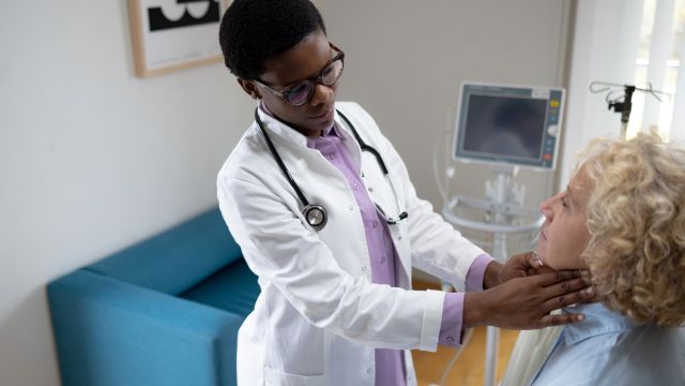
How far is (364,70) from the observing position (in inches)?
130

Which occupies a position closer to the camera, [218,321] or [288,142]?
[288,142]

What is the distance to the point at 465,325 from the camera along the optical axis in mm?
1193

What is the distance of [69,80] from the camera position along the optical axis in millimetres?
2262

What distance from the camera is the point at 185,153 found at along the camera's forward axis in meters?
2.81

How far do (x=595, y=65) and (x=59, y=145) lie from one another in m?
2.00

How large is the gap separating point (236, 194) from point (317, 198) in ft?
0.55

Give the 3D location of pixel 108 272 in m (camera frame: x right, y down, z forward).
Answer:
(-0.81, 0.28, 2.39)

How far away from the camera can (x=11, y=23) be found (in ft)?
6.76

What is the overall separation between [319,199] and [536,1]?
185 cm

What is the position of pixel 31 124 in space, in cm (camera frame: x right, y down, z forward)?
(-98, -21, 217)

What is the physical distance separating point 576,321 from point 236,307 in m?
1.68

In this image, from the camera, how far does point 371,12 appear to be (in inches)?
126

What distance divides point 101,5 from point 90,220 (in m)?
0.74

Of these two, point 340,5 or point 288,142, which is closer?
point 288,142

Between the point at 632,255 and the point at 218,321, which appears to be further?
the point at 218,321

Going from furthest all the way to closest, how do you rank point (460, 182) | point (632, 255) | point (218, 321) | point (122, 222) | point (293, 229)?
1. point (460, 182)
2. point (122, 222)
3. point (218, 321)
4. point (293, 229)
5. point (632, 255)

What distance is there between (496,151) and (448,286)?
560mm

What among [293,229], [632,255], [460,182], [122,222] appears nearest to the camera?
[632,255]

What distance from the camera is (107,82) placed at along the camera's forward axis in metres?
2.39

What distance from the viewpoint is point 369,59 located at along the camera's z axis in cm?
326

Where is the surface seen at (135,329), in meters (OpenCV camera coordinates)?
(-0.65, 0.43, 2.16)

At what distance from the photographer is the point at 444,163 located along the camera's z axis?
324cm
